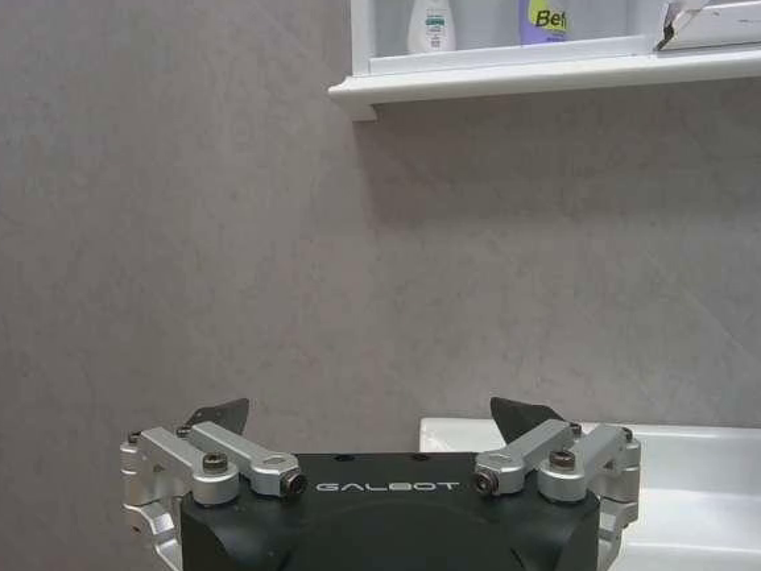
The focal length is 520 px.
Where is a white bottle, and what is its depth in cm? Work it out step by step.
Position in the image: (430, 24)
Edge pixels: (413, 9), (450, 9)
Apparent span = 450 - 413 = 37 px
True span ≈ 3.7 cm
Distance = focal length * true span / apparent span = 520 * 3.7 / 37 = 52.0 cm
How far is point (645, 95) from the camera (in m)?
0.550
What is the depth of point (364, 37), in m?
0.503
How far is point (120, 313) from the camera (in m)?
0.707
